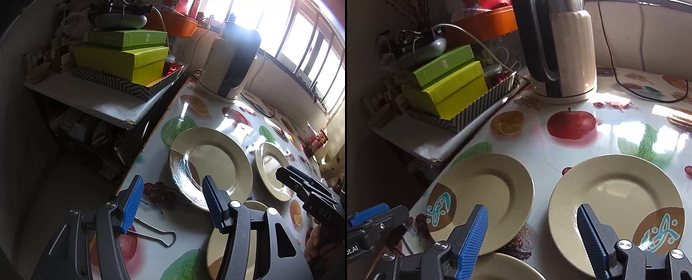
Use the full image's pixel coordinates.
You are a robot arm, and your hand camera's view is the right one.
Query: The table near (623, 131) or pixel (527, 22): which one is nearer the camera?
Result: pixel (527, 22)
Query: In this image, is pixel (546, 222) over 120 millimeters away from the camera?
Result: yes
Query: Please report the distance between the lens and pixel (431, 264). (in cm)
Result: 5.9 centimeters
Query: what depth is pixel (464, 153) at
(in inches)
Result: 12.4 inches
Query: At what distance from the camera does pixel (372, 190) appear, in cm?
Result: 74.5 centimeters
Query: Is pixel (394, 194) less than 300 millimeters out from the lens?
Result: no
